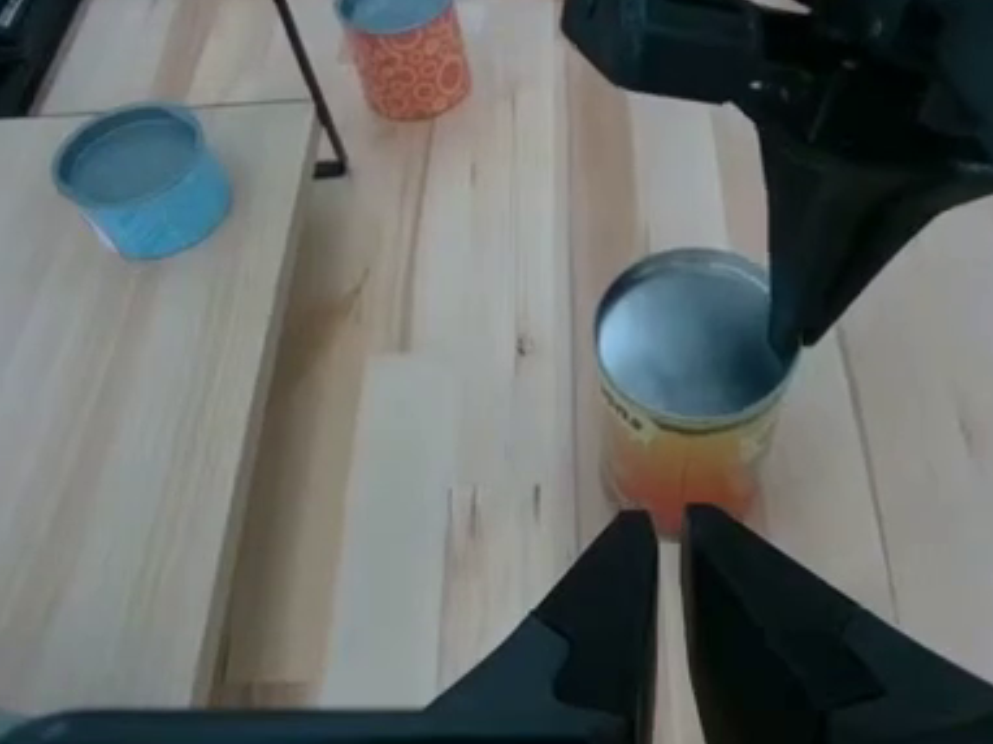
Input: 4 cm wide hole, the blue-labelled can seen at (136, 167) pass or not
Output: No.
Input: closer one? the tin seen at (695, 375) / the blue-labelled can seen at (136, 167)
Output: The tin.
